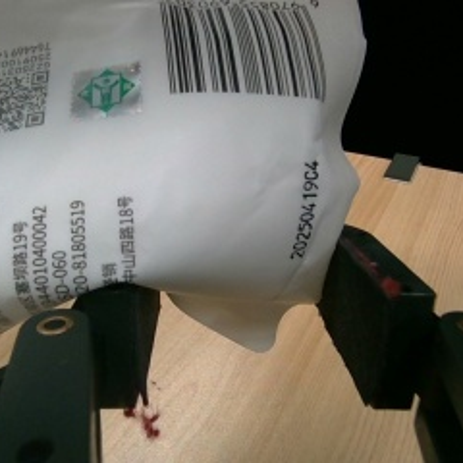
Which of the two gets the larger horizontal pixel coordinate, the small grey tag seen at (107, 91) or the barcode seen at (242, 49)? The barcode
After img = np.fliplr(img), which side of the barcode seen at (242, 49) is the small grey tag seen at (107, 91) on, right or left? Right
